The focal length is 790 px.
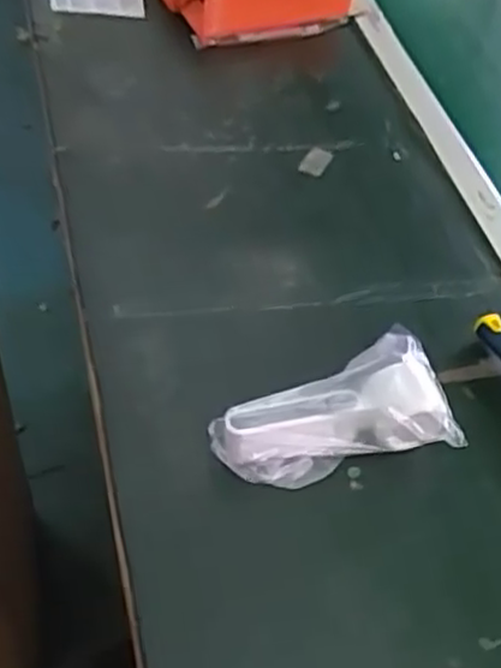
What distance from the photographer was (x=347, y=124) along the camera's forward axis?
3.093 feet

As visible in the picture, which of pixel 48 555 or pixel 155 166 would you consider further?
pixel 48 555

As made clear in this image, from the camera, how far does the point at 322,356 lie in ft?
2.352

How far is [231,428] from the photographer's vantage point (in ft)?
1.839

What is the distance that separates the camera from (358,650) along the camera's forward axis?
1.589 ft

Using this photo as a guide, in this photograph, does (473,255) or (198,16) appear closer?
(473,255)

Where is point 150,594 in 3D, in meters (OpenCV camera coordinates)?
(-0.067, 0.175, 0.513)

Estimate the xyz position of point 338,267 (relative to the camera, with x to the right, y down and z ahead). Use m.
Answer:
(0.086, -0.060, 0.779)

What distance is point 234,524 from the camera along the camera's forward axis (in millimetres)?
553

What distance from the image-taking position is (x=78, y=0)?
1.065 metres

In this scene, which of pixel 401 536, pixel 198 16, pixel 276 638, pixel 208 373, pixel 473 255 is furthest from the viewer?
pixel 198 16

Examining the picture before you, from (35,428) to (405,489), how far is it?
3.615ft

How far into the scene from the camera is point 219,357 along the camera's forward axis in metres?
0.707

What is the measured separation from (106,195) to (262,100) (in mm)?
231

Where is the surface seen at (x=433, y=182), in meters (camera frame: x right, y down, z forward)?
(0.195, -0.155, 0.871)

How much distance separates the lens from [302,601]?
507 mm

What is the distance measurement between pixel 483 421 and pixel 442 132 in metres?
0.411

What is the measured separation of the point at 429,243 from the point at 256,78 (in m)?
0.320

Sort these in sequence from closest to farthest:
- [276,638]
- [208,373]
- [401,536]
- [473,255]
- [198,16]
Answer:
[276,638], [401,536], [208,373], [473,255], [198,16]

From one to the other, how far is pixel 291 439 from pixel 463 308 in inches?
9.97

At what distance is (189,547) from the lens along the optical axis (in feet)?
1.766

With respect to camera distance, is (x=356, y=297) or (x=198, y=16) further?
(x=198, y=16)

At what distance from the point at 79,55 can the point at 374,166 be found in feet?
1.195
